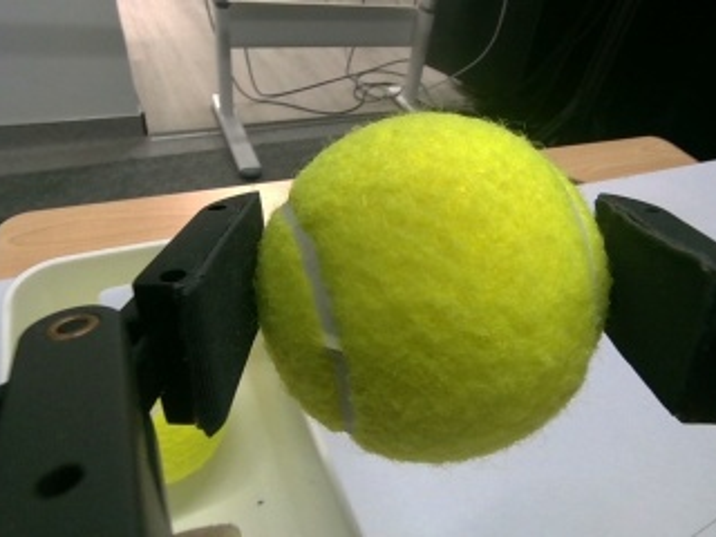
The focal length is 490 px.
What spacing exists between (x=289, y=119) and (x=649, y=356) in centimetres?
200.9

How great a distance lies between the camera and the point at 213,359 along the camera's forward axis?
7.8 cm

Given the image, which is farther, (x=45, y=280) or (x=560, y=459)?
(x=560, y=459)

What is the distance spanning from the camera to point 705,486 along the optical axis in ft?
0.893

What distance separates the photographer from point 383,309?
6.5cm

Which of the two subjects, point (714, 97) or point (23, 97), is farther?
point (23, 97)

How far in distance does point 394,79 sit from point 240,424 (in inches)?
94.05

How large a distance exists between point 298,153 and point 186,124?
1.396 feet

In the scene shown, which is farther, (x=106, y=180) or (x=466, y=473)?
(x=106, y=180)

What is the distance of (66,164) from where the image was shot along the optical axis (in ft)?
5.098

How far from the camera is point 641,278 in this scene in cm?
8.4

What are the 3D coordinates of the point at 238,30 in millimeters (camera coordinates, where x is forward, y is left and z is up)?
(1614, 388, 779)

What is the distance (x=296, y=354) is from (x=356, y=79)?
2465mm

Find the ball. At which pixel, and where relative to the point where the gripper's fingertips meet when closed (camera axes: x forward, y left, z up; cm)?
[437, 287], offset (-4.5, 0.3, -0.7)

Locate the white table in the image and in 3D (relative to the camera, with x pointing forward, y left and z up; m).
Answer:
(638, 470), at (0.275, -0.167, -0.121)

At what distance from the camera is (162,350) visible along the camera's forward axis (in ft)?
0.250

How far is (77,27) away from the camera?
1.488 meters

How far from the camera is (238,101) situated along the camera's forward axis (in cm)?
201.7

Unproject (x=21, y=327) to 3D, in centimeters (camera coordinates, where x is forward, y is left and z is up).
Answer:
(20.4, 13.4, -2.4)
